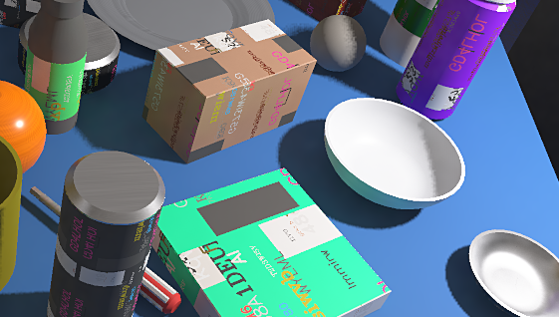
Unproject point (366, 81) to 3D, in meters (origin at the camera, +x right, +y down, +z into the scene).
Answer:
(0.089, -0.080, 0.770)

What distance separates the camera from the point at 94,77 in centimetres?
61.4

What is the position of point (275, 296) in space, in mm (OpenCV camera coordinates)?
(-3, 94, 502)

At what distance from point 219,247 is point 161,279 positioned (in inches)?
1.86

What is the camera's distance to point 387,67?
80.1 cm

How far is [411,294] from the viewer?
57.2 cm

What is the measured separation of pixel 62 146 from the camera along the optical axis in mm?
576

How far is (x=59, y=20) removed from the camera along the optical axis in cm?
51.9

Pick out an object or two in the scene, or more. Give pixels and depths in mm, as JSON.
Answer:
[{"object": "can", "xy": [102, 249], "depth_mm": 380}, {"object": "box", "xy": [225, 88], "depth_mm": 571}, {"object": "bottle", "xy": [57, 55], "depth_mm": 530}]

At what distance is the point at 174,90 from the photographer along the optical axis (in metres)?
0.581

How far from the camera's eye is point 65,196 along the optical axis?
14.78 inches

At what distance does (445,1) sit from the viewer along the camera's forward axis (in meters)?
0.683

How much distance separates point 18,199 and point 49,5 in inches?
6.06
